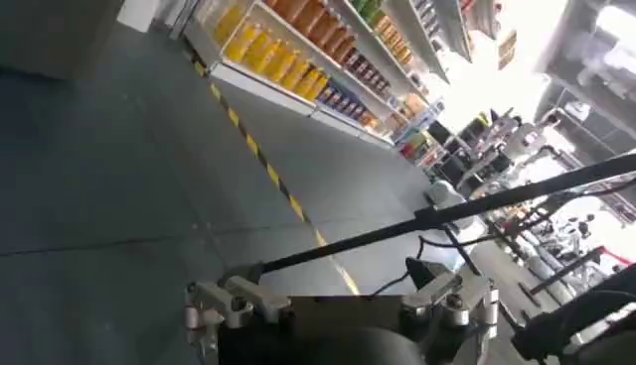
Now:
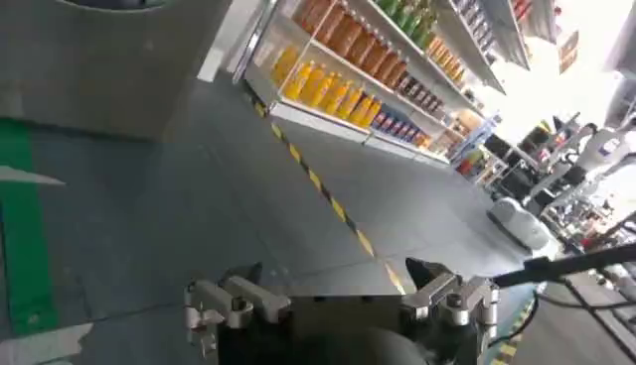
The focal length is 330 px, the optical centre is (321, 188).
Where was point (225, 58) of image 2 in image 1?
[162, 7]
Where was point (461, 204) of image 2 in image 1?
[400, 184]
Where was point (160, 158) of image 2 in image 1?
[74, 102]
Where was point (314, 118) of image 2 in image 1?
[258, 84]
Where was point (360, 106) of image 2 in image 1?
[307, 78]
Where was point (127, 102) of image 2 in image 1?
[29, 32]
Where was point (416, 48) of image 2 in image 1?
[366, 25]
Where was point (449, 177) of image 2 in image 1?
[392, 158]
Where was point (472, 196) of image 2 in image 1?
[411, 178]
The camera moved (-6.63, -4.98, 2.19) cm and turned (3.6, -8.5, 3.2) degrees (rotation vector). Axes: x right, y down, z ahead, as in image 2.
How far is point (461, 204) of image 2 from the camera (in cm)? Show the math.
Same point in image 1: (400, 184)
Lens distortion: small
With the camera's turn undone = (400, 184) rotated by (-3.6, 8.5, -3.2) degrees = (454, 199)
Parallax in x = 454 - 461 = -7 px, too small to triangulate
Estimated depth ~ 325.5 cm
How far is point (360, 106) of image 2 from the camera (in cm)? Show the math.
Same point in image 1: (307, 78)
Lens distortion: small
With the camera's turn undone = (307, 78) rotated by (-3.6, 8.5, -3.2) degrees = (350, 100)
Parallax in x = 350 - 360 = -10 px
Pixels from centre = 350 - 321 = 29 px
Depth = (focal length * move right - pixels from centre * move ahead) / parallax = (330 * (-6.63) - 29 * 2.19) / (-10) = (-2187.9 - 63.51) / (-10) = -2251.41 / (-10) = 225.1 cm
